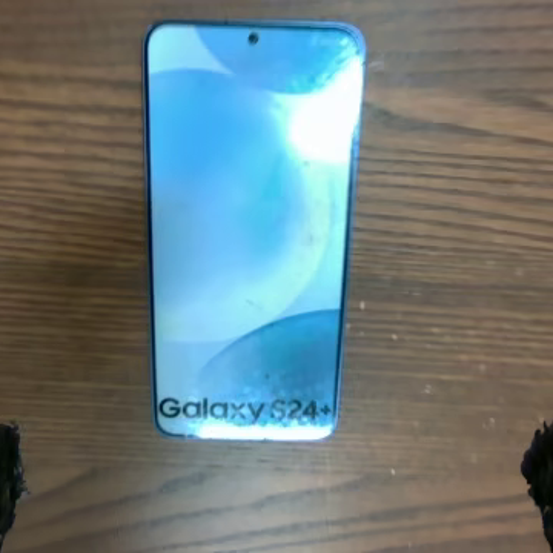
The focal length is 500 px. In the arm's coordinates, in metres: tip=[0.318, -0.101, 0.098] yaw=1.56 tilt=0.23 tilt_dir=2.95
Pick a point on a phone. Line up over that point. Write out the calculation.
Phone: at (252, 83)
Going straight down, the gripper lands at: (249, 307)
Offset right in the picture ~ 0.000 m
Offset up in the picture ~ 0.080 m
Picture right, in the arm's axes = (cos(yaw), sin(yaw)) = (cos(1.56), sin(1.56)) = (0.011, 1.000)
Picture up, in the arm's axes = (-sin(yaw), cos(yaw)) = (-1.000, 0.011)
Move = offset right * picture right + offset up * picture up = 0.000 * (0.011, 1.000) + 0.080 * (-1.000, 0.011) = (-0.080, 0.001) m
Goal = tip + move = (0.318, -0.101) + (-0.080, 0.001) = (0.238, -0.100) m
Length of the move = sqrt((-0.080)**2 + 0.001**2) = 0.080 m
Lined up to begin with (within 0.02 m)? 0.080 >= 0.02, so no
